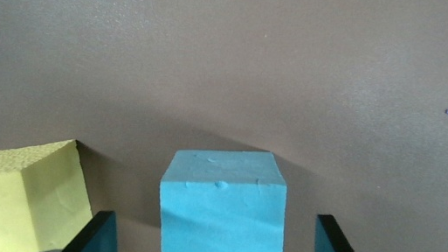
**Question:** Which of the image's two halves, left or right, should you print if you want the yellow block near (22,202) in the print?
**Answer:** Left

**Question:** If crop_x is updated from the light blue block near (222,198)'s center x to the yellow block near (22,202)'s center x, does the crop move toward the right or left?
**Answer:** Left

